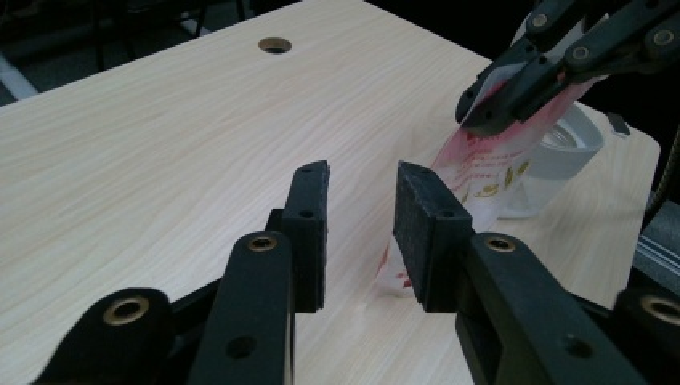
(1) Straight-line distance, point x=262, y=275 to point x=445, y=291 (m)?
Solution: 0.045
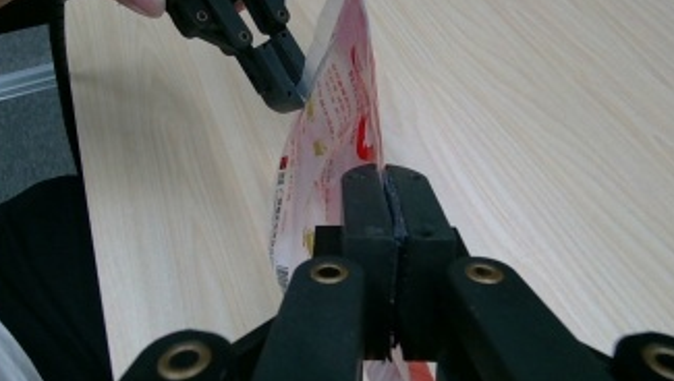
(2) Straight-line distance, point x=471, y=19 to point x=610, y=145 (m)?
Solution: 0.175
